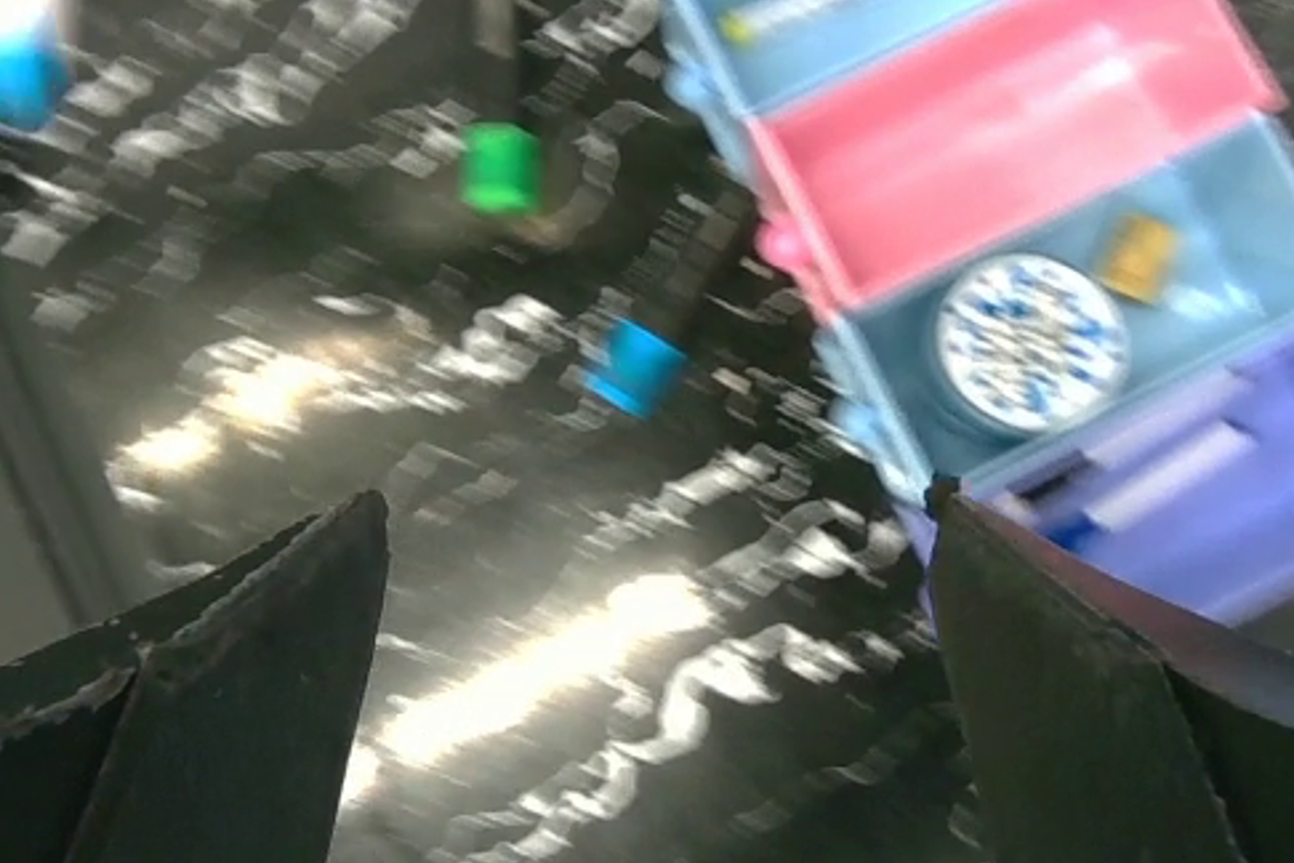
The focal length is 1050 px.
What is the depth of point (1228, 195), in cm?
39.6
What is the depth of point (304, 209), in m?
0.460
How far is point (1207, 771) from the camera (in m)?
0.073
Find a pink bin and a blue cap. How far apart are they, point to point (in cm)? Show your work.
Pink bin: at (1053, 99), depth ~ 43.4 cm
Blue cap: at (637, 371), depth ~ 42.6 cm
Offset across the image ~ 20.7 cm
Depth offset = 43.4 - 42.6 = 0.8 cm
Total distance = sqrt(offset across the image**2 + depth offset**2) = sqrt(20.7**2 + 0.8**2) = 20.7 cm
